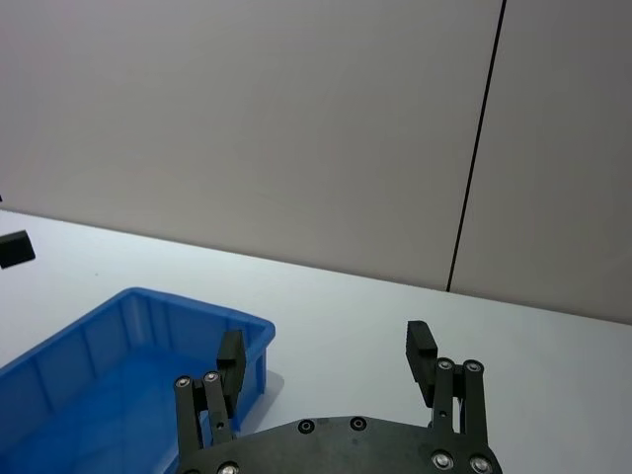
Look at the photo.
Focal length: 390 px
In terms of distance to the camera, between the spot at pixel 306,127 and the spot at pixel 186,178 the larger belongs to the spot at pixel 186,178.
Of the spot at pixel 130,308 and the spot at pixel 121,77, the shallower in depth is the spot at pixel 130,308.
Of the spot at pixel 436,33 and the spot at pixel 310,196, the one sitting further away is the spot at pixel 310,196.
